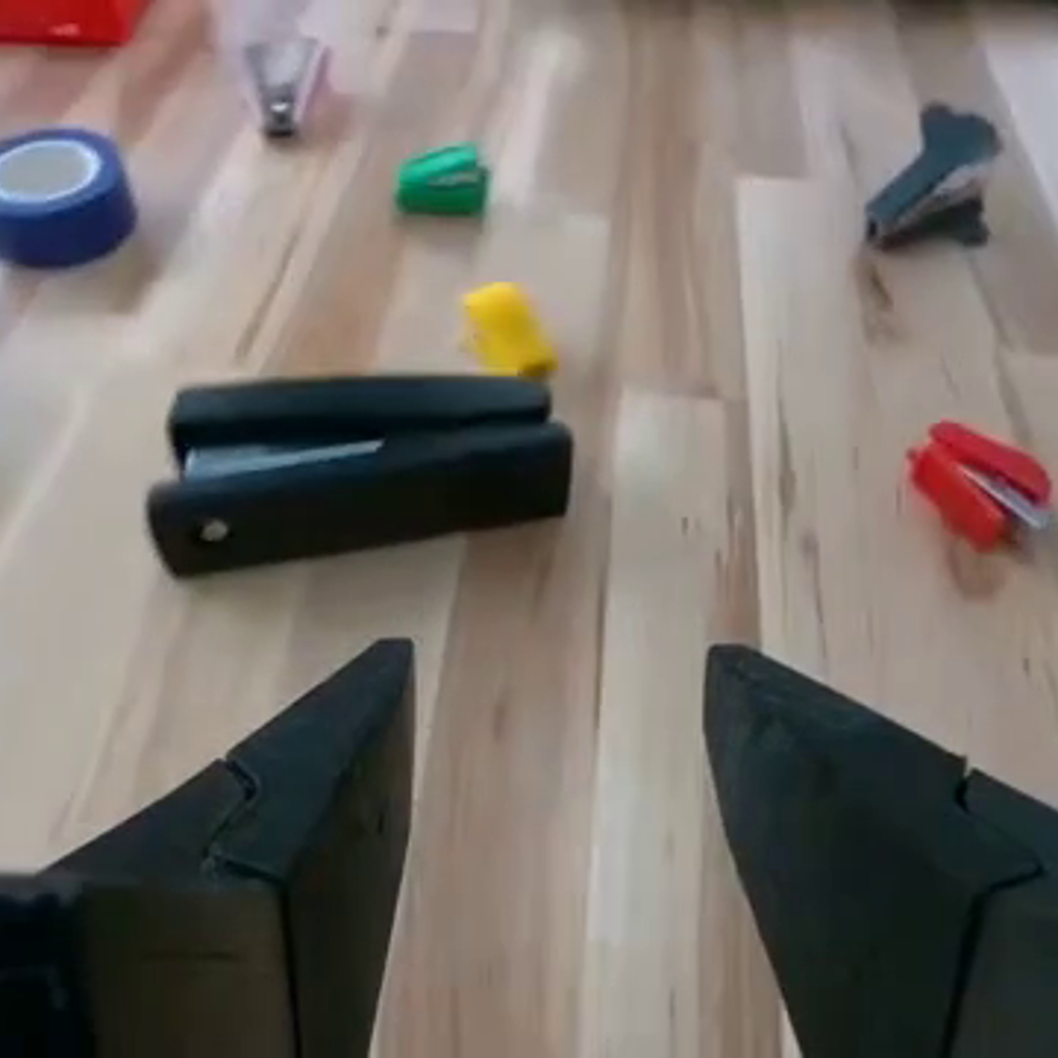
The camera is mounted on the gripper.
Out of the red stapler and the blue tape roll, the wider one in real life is the blue tape roll.
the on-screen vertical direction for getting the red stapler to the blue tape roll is up
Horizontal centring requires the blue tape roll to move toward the right.
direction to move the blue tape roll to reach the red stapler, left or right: right
